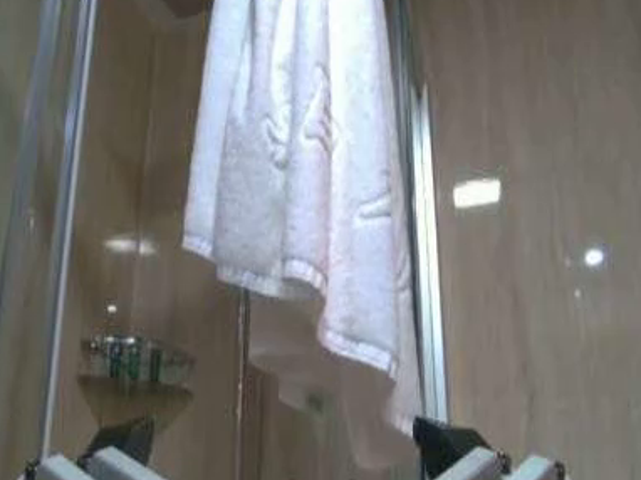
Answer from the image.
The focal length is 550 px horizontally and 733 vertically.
- viewer distance to pixel (265,237): 66 cm.
- sensor-to-pixel (125,294) distance: 160 cm.
- pixel (118,365) observed depth: 145 cm.
- depth reading for pixel (604,170): 136 cm.
- range pixel (218,405) to pixel (178,31): 96 cm.
